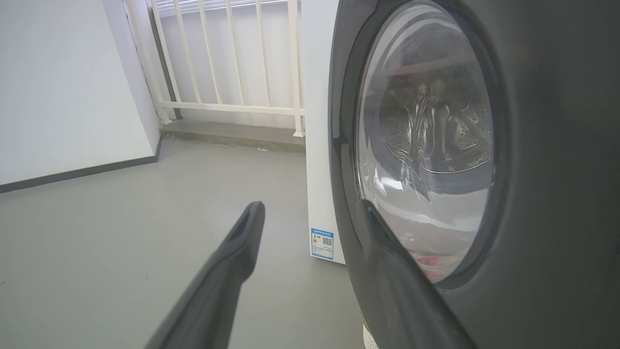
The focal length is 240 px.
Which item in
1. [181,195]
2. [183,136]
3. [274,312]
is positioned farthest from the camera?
[183,136]

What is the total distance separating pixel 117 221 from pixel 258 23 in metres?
1.142

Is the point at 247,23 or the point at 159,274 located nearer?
the point at 159,274

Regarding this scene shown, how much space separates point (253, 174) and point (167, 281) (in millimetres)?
662

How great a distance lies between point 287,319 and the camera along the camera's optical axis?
1.958ft

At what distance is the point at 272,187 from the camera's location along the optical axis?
1128 millimetres

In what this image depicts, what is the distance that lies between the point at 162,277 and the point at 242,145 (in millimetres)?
940

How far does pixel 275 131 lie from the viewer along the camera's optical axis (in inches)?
60.29

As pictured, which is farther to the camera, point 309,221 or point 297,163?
point 297,163

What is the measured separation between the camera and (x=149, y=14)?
1287mm

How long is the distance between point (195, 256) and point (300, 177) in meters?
0.620

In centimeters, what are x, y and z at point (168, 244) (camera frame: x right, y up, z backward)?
(-49.5, -20.5, -80.1)

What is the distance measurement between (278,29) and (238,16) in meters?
0.228

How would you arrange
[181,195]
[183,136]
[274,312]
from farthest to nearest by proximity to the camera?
[183,136] > [181,195] > [274,312]

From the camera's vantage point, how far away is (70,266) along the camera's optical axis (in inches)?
28.00

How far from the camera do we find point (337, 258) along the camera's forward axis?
2.376ft

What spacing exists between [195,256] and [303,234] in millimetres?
370

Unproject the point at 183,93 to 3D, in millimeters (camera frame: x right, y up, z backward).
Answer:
(-844, 605, -1519)

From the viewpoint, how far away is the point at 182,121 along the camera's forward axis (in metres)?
1.659

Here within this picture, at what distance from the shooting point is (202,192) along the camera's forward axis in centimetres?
108.3

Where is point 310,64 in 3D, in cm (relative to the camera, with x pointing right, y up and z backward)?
(-0.2, 23.0, -44.0)

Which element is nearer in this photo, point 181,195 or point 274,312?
point 274,312

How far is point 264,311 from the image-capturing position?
0.616 m
